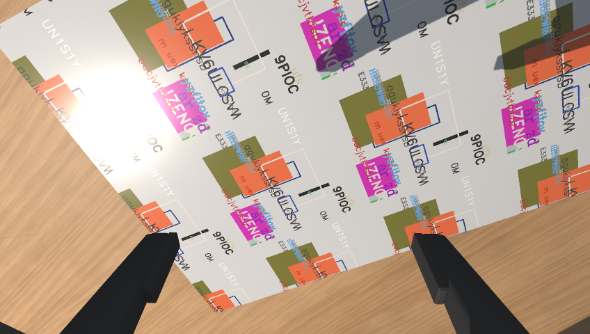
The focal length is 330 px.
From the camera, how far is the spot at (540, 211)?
8.2 inches
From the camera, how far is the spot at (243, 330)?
10.0 inches
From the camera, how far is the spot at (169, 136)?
7.1 inches
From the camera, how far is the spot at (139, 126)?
6.9 inches
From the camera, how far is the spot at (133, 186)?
7.6 inches
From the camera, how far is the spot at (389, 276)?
9.1 inches
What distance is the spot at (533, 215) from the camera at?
8.2 inches
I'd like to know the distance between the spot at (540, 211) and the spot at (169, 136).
8.9 inches
